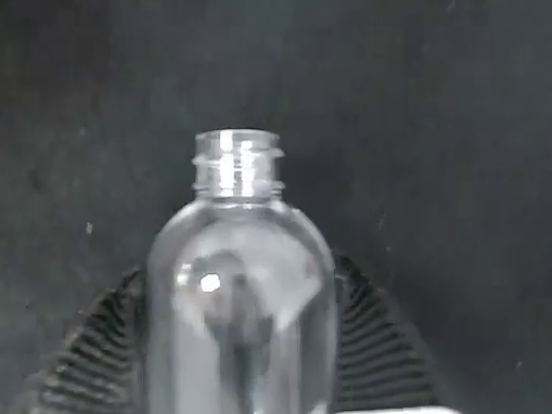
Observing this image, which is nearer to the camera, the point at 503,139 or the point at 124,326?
the point at 124,326

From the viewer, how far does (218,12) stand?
130 millimetres

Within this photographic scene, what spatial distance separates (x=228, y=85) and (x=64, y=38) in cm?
4.3

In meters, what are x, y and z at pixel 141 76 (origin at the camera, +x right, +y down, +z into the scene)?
(-0.035, -0.034, 0.129)

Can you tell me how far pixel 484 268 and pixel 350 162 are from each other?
0.050 m

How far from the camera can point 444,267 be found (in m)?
0.143

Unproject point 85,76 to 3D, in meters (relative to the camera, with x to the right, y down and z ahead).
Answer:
(-0.050, -0.034, 0.127)

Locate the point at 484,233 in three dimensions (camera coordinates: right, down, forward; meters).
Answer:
(0.060, 0.008, 0.144)

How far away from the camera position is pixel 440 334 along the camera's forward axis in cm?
14.4

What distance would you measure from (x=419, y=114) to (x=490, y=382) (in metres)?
0.080

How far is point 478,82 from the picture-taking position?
14.0 cm

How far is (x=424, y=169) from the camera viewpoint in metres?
0.141

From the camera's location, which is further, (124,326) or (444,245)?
(444,245)

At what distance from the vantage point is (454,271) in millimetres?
144

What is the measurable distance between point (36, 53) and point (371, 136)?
9.1cm

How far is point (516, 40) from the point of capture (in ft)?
0.460

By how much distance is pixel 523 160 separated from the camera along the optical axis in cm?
14.3

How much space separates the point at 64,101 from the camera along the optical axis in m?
0.127

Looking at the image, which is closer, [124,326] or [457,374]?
[124,326]

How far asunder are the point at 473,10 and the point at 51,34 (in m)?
0.112

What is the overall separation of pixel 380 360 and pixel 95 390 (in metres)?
0.054
